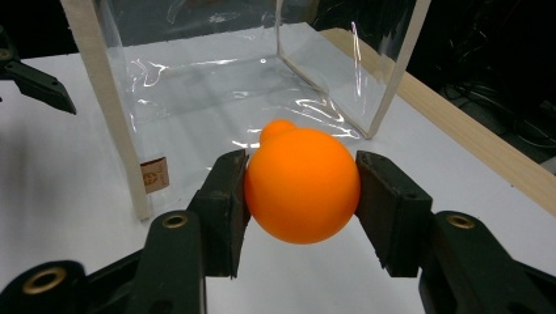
Prompt: I'm curious how wide the small tag is. Use centimetres. Leave out the unit.
Response: 1.6

Prompt: Now determine: the small tag or the orange ball near (302, 186), which is farther from the camera?
Response: small tag

